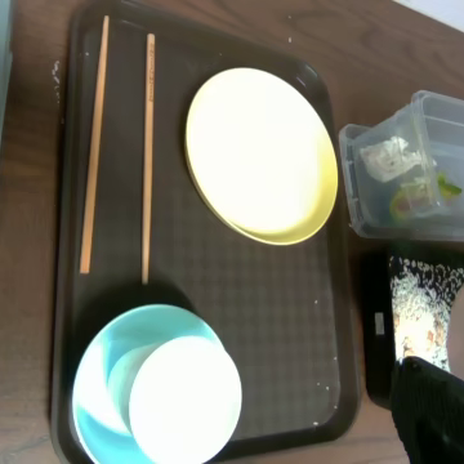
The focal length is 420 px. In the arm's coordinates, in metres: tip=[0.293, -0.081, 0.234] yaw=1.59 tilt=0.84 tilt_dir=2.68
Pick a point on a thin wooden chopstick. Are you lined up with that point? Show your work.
Thin wooden chopstick: pixel (103, 39)
Going straight down, the gripper lands at: (29, 356)
Gap right in the image ≈ 0.033 m
Gap up in the image ≈ 0.277 m
Image right, in the arm's axes = (cos(yaw), sin(yaw)) = (cos(1.59), sin(1.59)) = (-0.019, 1.000)
Image up, in the arm's axes = (-sin(yaw), cos(yaw)) = (-1.000, -0.019)
Move = gap right · image right + gap up · image up = 0.033 · (-0.019, 1.000) + 0.277 · (-1.000, -0.019) = (-0.278, 0.028) m
Goal = tip + move = (0.293, -0.081) + (-0.278, 0.028) = (0.015, -0.053) m
Length of the move = √((-0.278)² + 0.028²) = 0.279 m
Lined up (within 0.02 m)? 0.279 ≥ 0.02, so no
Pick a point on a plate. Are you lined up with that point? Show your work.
Plate: pixel (258, 141)
Going straight down, the gripper lands at: (29, 356)
Gap right in the image ≈ 0.203 m
Gap up in the image ≈ 0.218 m
Image right, in the arm's axes = (cos(yaw), sin(yaw)) = (cos(1.59), sin(1.59)) = (-0.019, 1.000)
Image up, in the arm's axes = (-sin(yaw), cos(yaw)) = (-1.000, -0.019)
Move = gap right · image right + gap up · image up = 0.203 · (-0.019, 1.000) + 0.218 · (-1.000, -0.019) = (-0.222, 0.199) m
Goal = tip + move = (0.293, -0.081) + (-0.222, 0.199) = (0.071, 0.118) m
Length of the move = √((-0.222)² + 0.199²) = 0.298 m
Lined up (within 0.02 m)? 0.298 ≥ 0.02, so no
